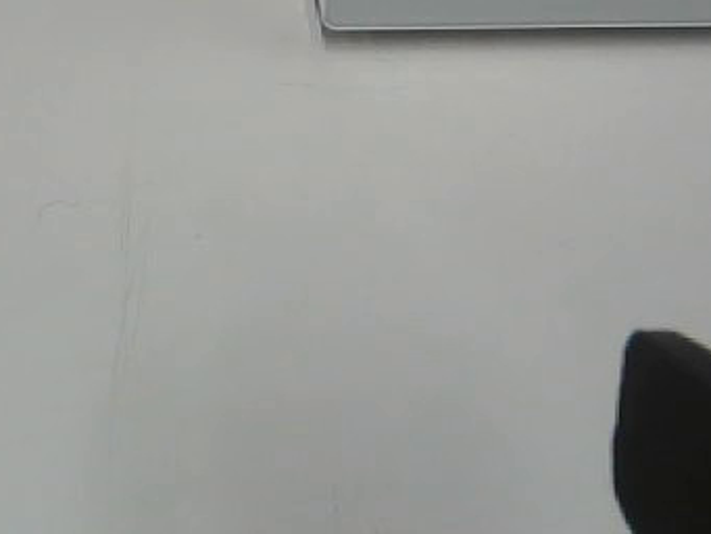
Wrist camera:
> Need depth of the point at x=359, y=192 from the camera. Give it in cm.
49cm
> Estimate the camera's range to the point at x=178, y=170. Give it in cm.
49cm
> Range to the point at x=388, y=28 in cm?
54cm
> In terms of depth, which comes first from the camera: the point at x=536, y=278 or the point at x=574, y=65?
the point at x=536, y=278
> What's the z-distance of the point at x=480, y=65 from the camera in cm?
55cm
> camera to the point at x=11, y=224 distance pls
Give it in cm.
46cm
> If you measured straight from the point at x=480, y=65 to the point at x=388, y=28 with a ruler, what would you get in cm?
5cm
